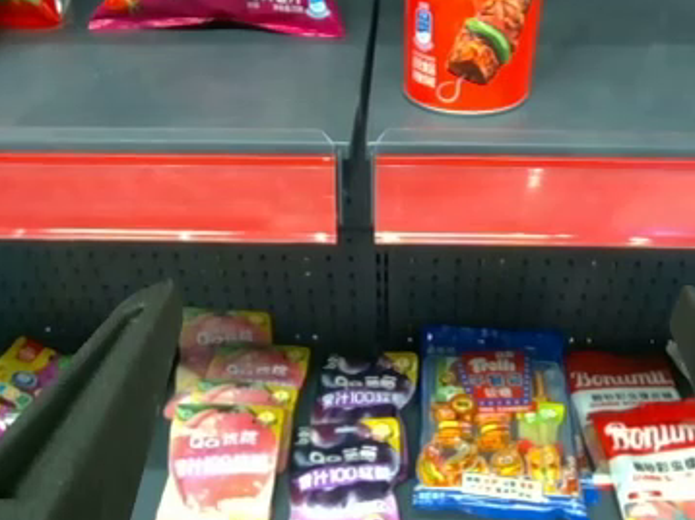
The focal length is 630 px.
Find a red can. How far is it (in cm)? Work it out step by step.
Location: (472, 12)
Edges: (404, 44), (534, 44)
Apparent size = 534 - 404 = 130 px
Actual size ≈ 6.2 cm
Distance from the camera = focal length × actual size / apparent size = 630 × 6.2 / 130 = 30.0 cm
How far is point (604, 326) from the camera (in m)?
0.742
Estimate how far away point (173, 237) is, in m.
0.296
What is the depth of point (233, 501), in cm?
59.0
